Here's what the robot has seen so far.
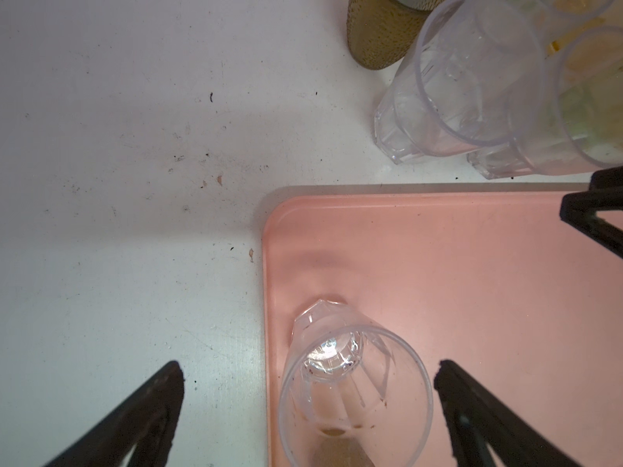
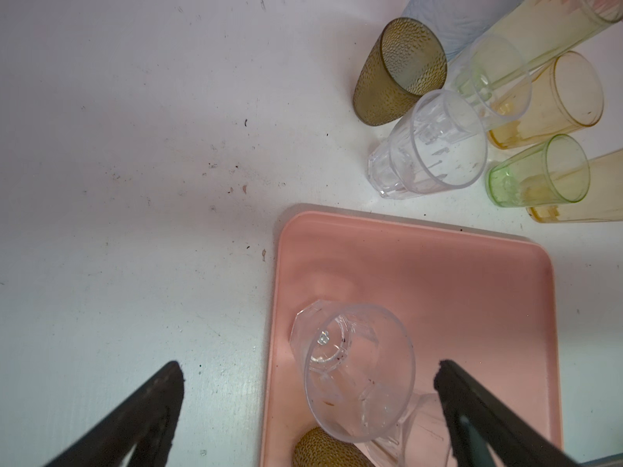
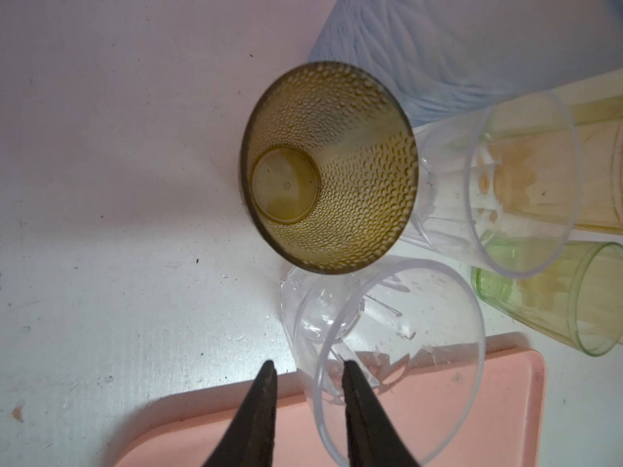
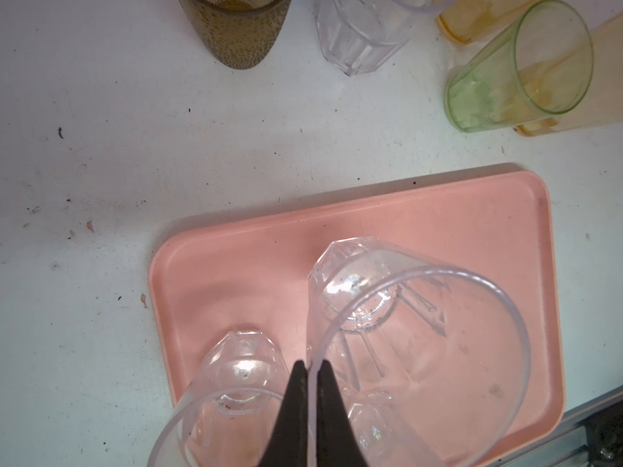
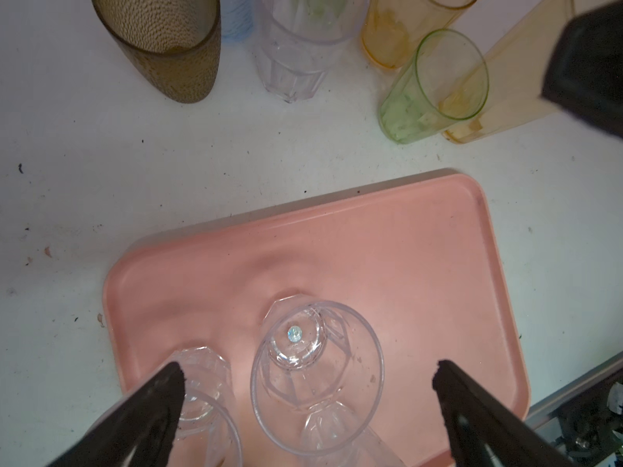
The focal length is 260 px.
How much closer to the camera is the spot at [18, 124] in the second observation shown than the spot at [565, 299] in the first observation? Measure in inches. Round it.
2 in.
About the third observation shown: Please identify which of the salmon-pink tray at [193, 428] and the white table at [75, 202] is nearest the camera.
The white table.
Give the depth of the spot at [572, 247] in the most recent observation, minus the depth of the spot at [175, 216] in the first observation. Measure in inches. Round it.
5 in.
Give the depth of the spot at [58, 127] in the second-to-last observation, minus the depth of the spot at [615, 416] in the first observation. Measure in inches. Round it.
-3 in.
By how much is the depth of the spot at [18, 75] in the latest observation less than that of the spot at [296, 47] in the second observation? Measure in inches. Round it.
3 in.
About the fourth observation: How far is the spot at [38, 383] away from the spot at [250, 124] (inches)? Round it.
9 in.
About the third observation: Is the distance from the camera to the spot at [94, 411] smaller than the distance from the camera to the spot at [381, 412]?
No.
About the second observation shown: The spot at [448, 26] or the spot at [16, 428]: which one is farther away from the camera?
The spot at [448, 26].
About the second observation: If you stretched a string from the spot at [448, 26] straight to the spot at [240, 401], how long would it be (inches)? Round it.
15 in.
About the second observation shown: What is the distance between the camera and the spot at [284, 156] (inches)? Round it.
11 in.
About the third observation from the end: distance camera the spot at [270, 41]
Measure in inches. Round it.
6 in.
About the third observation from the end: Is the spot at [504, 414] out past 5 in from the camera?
Yes.
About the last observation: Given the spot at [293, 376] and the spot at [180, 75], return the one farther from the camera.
The spot at [293, 376].
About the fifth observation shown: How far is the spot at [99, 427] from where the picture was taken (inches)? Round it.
3 in.
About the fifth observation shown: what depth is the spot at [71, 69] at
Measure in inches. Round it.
8 in.
